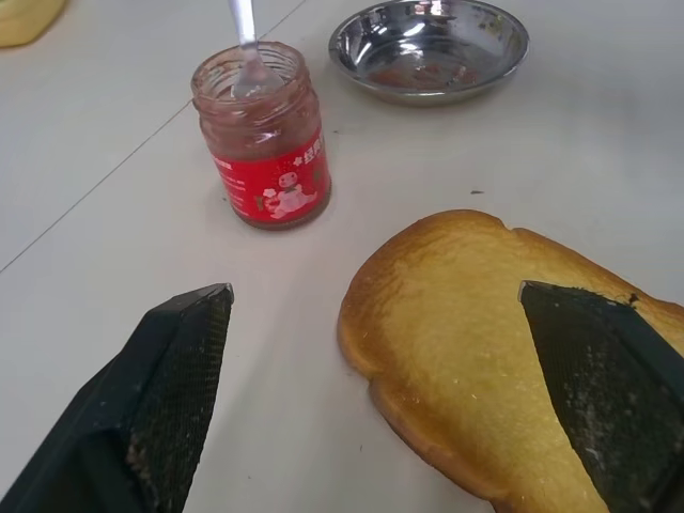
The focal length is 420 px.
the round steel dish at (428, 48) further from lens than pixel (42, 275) yes
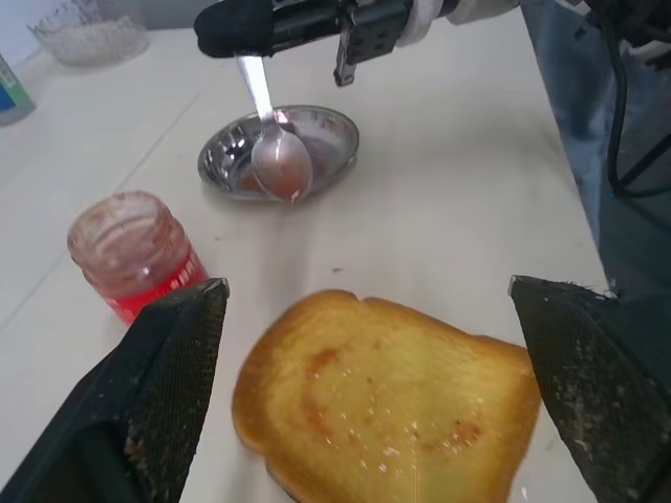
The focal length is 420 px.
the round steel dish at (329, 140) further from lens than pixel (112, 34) no
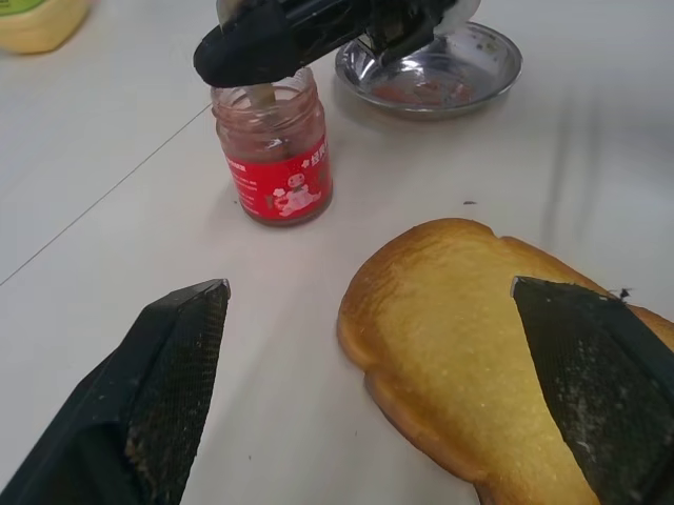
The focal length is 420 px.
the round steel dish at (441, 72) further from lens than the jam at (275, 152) yes
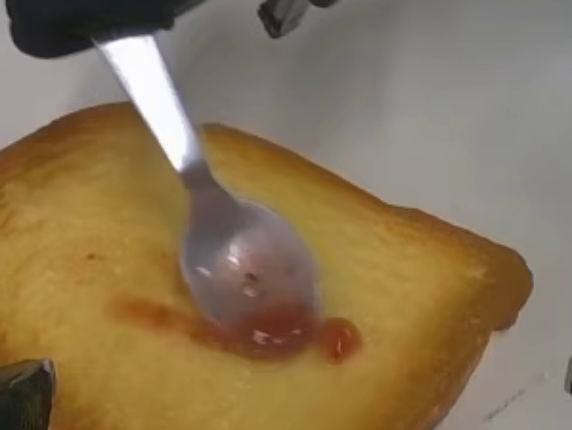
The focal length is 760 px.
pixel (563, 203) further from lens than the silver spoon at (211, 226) yes
